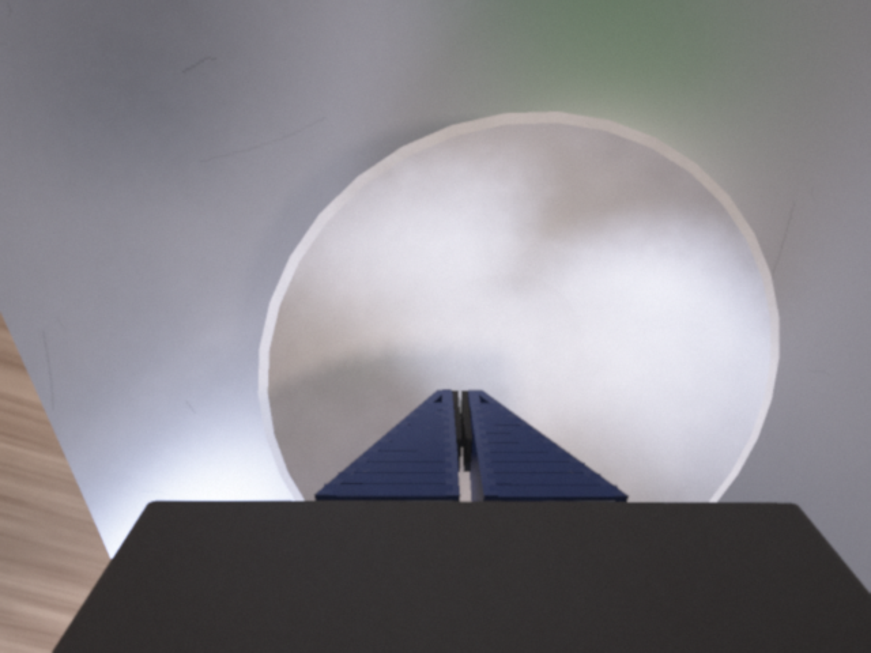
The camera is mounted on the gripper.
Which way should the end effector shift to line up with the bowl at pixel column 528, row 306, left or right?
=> right
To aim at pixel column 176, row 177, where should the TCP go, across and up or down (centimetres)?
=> 11 cm left, 7 cm up
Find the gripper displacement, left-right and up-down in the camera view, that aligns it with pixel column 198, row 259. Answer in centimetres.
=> 10 cm left, 4 cm up
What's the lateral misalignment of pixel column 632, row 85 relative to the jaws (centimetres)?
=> 7 cm right
